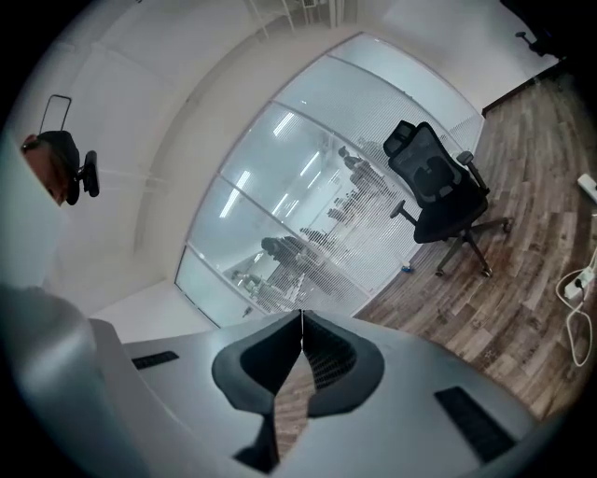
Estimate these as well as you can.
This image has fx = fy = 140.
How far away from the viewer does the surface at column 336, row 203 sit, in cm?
124.6

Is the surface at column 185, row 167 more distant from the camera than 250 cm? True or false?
False.

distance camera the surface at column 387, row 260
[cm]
123.4

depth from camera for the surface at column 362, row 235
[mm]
1246

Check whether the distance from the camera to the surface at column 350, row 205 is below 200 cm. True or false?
True.

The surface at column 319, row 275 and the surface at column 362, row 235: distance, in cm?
56.7

